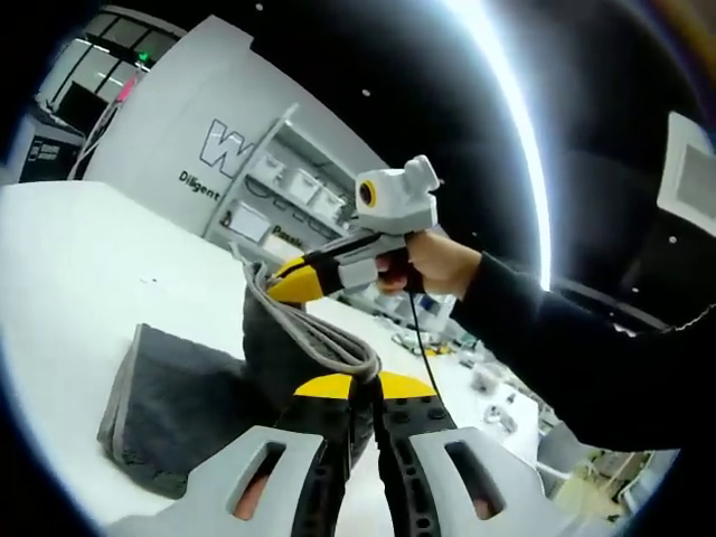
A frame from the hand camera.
<question>Camera-to-surface at (215, 204) range?
[A] 215 cm
[B] 1001 cm
[C] 464 cm
[D] 2161 cm</question>
<answer>A</answer>
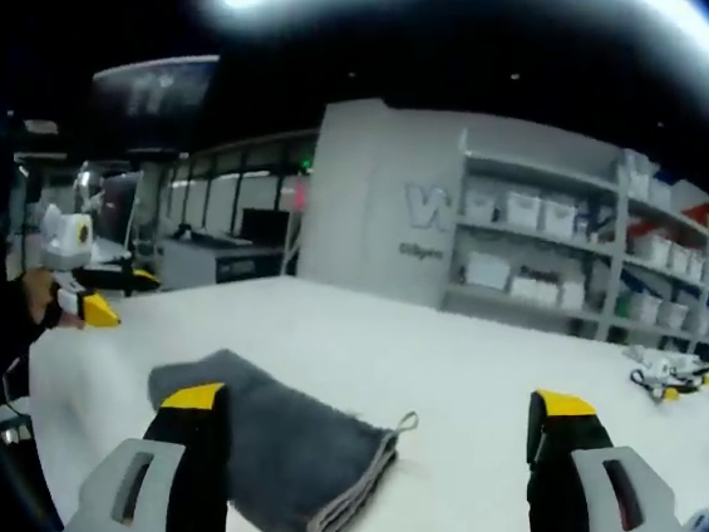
<question>Camera-to-surface at (577, 255) range?
[A] 195 cm
[B] 107 cm</question>
<answer>A</answer>
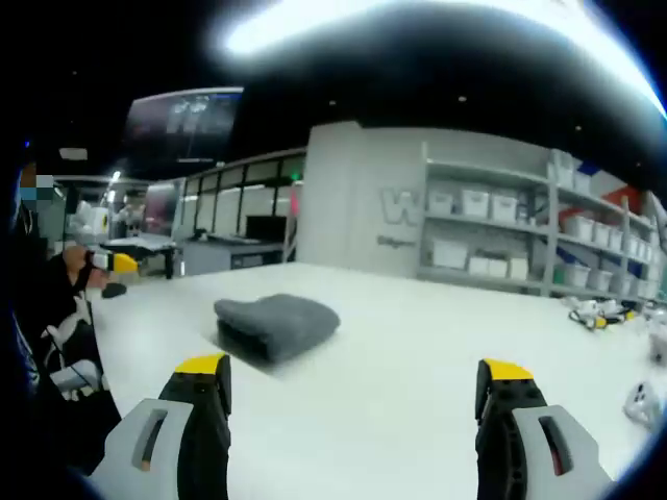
<question>Camera-to-towel at (276, 324) range?
[A] 54 cm
[B] 31 cm</question>
<answer>B</answer>
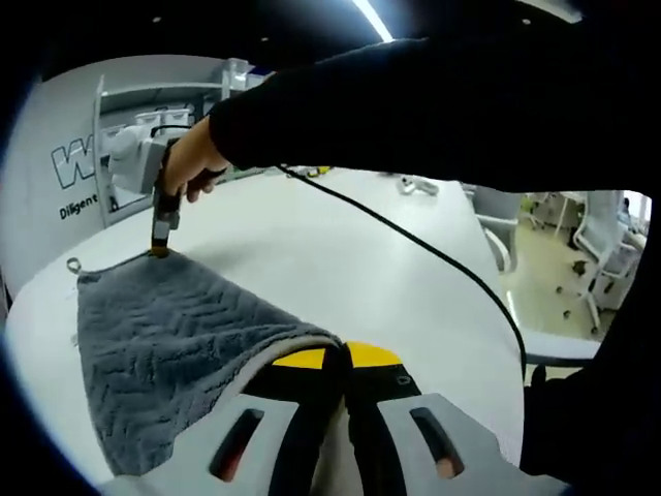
<question>Camera-to-white counter at (342, 248) range?
[A] 148 cm
[B] 50 cm
[C] 29 cm
[D] 86 cm</question>
<answer>C</answer>
